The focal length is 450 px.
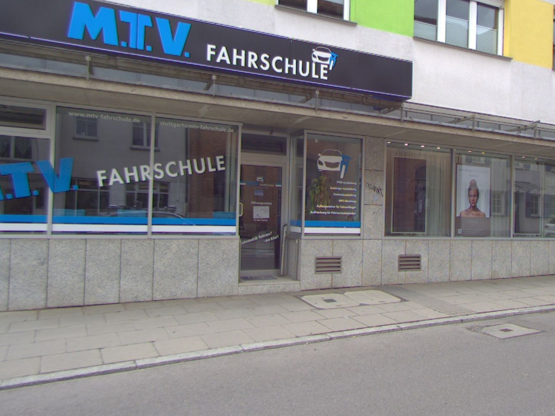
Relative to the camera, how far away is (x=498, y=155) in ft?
33.0

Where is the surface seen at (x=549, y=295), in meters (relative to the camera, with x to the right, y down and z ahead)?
(4.60, 1.43, 7.12)

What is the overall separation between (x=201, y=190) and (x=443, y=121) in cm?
792

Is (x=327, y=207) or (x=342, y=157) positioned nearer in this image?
(x=342, y=157)

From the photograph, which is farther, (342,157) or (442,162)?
(442,162)

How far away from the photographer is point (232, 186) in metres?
7.22

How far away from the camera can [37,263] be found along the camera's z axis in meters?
6.46

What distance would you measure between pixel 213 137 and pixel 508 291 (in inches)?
272

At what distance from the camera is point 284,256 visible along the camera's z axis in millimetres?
8274

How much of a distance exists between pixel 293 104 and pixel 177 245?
2698 millimetres

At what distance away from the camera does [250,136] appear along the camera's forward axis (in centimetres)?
841

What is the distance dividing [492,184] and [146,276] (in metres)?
7.68

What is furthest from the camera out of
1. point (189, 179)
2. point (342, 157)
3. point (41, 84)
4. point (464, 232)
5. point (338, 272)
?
point (189, 179)

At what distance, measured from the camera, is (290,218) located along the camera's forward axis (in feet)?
26.7

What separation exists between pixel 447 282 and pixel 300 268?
2.96 metres

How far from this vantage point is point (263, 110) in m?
6.58

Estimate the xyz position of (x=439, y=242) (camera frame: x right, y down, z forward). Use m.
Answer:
(3.20, 0.66, 8.55)

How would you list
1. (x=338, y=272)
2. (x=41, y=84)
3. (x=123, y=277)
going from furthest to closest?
(x=338, y=272) > (x=123, y=277) > (x=41, y=84)

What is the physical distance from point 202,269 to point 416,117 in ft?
13.7

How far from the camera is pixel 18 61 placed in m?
6.37

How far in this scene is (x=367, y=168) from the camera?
8019 millimetres

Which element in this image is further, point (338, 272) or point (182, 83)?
point (338, 272)

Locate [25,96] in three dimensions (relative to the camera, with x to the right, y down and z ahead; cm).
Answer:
(-334, -144, 638)
